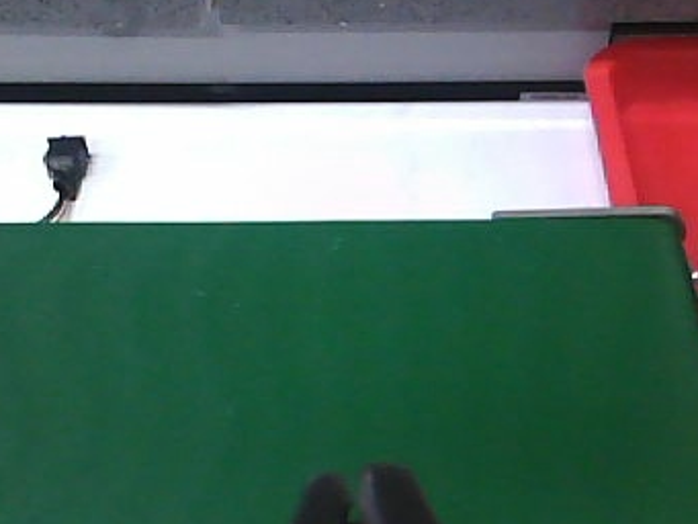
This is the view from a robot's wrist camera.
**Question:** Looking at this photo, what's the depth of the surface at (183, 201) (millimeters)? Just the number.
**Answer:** 546

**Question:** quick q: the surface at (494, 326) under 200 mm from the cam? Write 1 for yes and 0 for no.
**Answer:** 0

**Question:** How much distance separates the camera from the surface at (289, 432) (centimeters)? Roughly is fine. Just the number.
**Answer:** 36

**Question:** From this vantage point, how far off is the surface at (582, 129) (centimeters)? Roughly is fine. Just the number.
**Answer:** 57

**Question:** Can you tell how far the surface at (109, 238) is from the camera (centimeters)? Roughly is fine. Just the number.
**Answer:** 43

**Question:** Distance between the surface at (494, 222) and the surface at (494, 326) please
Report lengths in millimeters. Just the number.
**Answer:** 56

